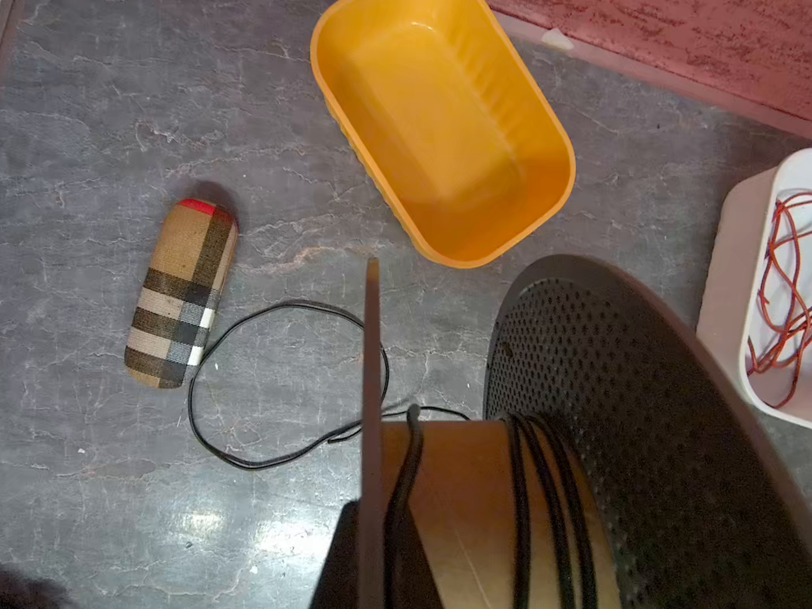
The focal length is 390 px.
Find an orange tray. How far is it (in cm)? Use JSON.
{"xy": [438, 106], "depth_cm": 40.3}
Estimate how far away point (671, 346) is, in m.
0.08
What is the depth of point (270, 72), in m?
0.39
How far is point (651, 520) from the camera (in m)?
0.09
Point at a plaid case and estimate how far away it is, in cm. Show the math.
Location: (186, 275)
Edges: (153, 385), (208, 204)
Apparent size = sqrt((208 - 153)^2 + (385 - 204)^2) = 189 px
True size: about 15.5 cm
Distance from the camera = focal length * true size / apparent size = 390 * 15.5 / 189 = 32.0 cm
